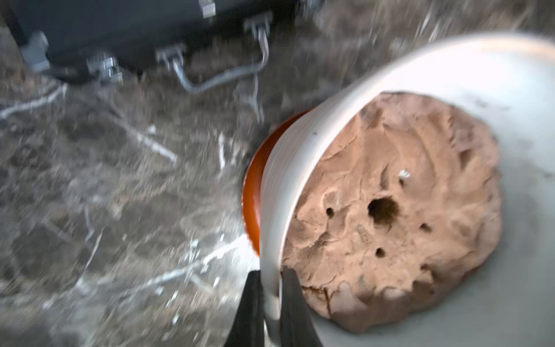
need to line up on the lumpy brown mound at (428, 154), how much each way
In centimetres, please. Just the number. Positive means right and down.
(9, -4)
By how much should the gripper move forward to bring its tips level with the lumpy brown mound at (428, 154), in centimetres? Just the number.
4
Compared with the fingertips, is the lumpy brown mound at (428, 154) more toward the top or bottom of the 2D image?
top
